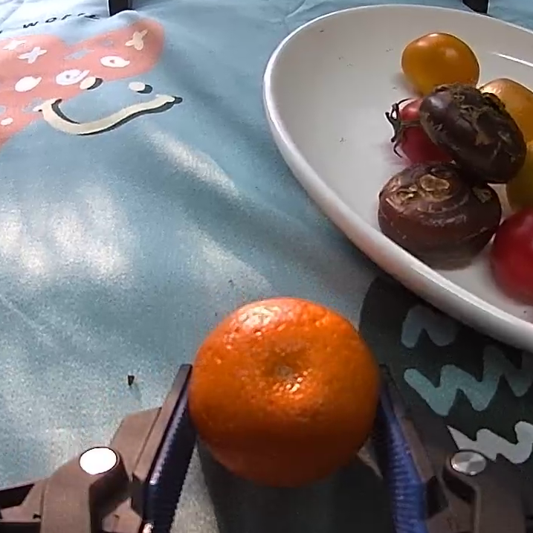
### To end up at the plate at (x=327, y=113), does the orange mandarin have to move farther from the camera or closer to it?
farther

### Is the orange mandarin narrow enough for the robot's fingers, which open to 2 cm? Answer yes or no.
no

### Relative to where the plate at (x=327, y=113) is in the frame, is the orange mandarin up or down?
down

